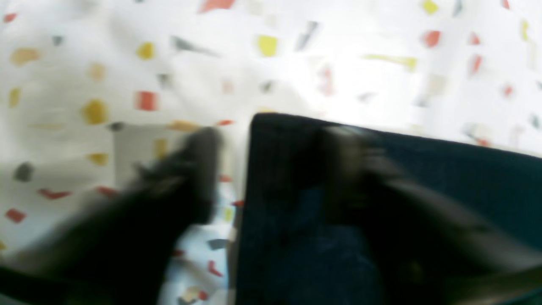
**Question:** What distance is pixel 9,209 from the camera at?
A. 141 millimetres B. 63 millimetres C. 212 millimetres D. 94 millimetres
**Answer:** D. 94 millimetres

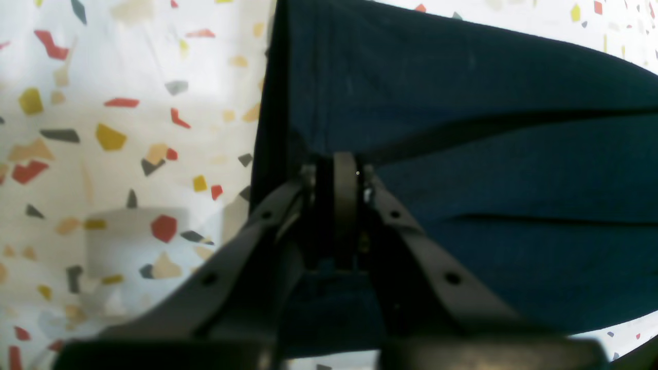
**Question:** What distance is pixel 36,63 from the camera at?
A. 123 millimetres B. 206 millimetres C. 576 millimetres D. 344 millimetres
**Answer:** A. 123 millimetres

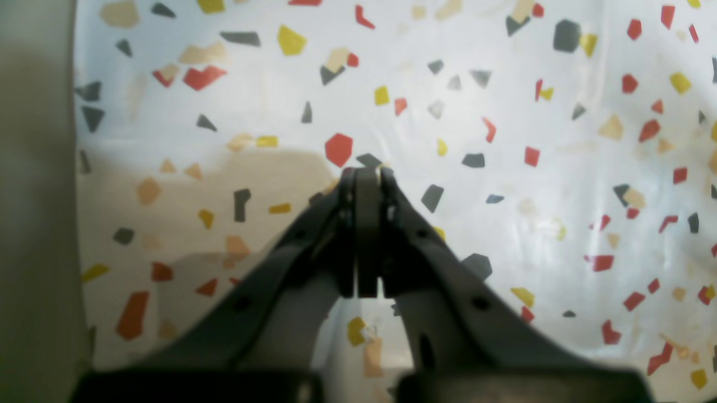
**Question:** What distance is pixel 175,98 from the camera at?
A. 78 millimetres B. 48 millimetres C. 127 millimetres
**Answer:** C. 127 millimetres

